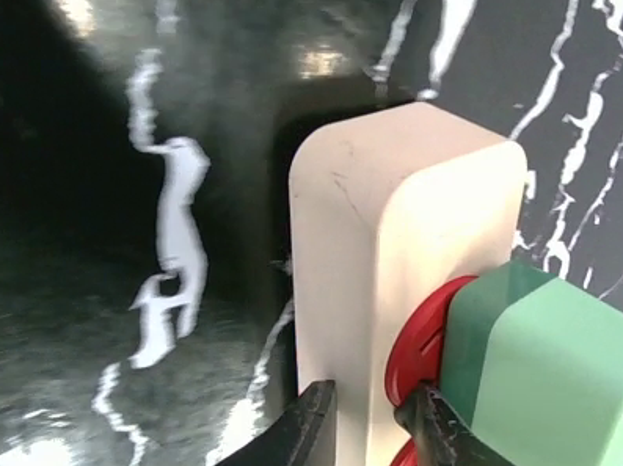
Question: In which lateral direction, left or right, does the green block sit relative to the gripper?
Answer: Right.

